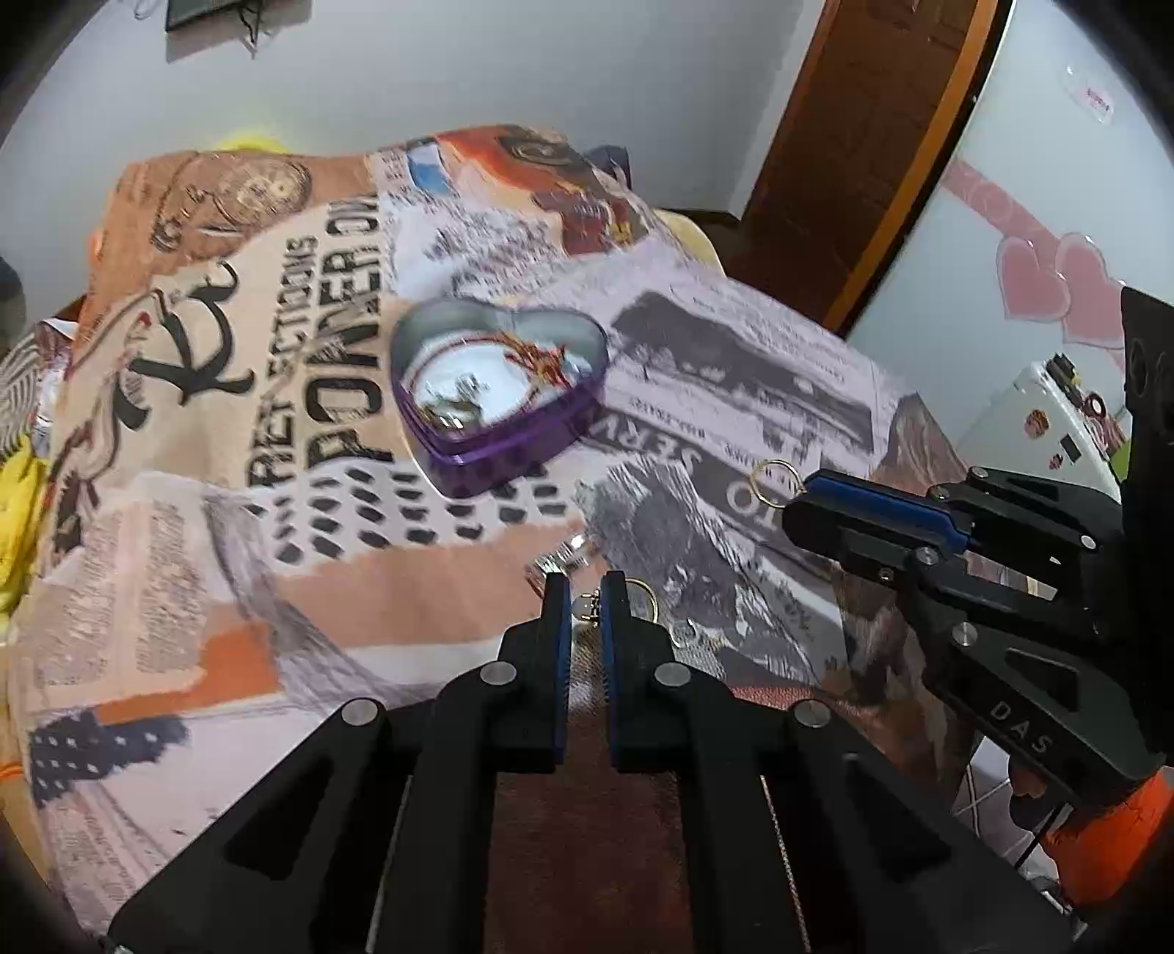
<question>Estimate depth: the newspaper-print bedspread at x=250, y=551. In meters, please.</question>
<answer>0.125 m</answer>
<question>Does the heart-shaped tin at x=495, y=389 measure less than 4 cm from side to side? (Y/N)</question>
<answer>N</answer>
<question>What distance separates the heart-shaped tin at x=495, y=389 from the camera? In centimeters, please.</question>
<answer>18.6 cm</answer>
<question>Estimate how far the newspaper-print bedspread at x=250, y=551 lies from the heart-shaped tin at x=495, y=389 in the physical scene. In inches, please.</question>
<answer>4.7 in</answer>
